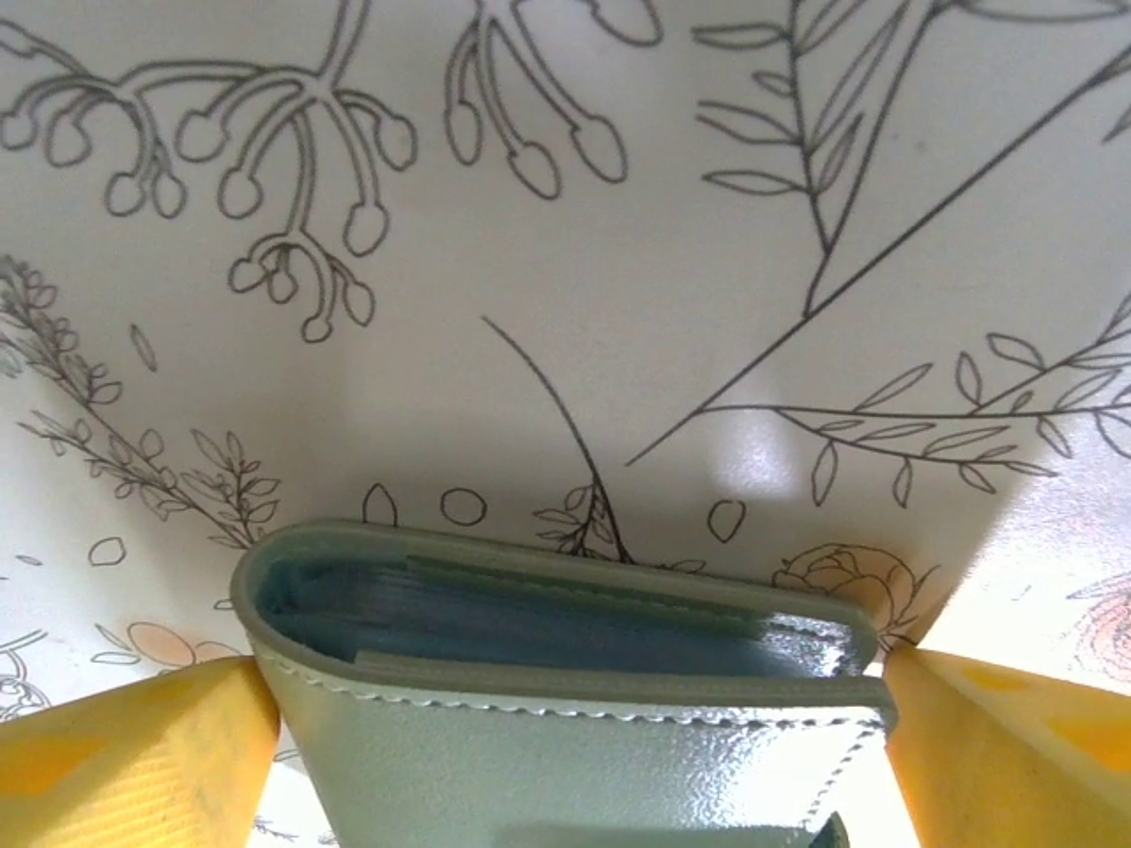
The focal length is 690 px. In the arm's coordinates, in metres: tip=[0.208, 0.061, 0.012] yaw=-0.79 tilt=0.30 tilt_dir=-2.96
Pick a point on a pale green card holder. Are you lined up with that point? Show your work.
Pale green card holder: at (481, 693)
Spot straight below the gripper: (579, 686)
Error right in the picture ≈ -0.008 m
Error up in the picture ≈ 0.020 m
Picture right, in the arm's axes = (cos(yaw), sin(yaw)) = (cos(-0.79), sin(-0.79)) = (0.704, -0.710)
Picture up, in the arm's axes = (-sin(yaw), cos(yaw)) = (0.710, 0.704)
Move = error right × picture right + error up × picture up = -0.008 × (0.704, -0.710) + 0.020 × (0.710, 0.704) = (0.009, 0.020) m
Target = tip + move = (0.208, 0.061) + (0.009, 0.020) = (0.217, 0.081) m
Distance to move = √(0.009² + 0.020²) = 0.022 m
Lined up (within 0.02 m)? 0.022 ≥ 0.02, so no
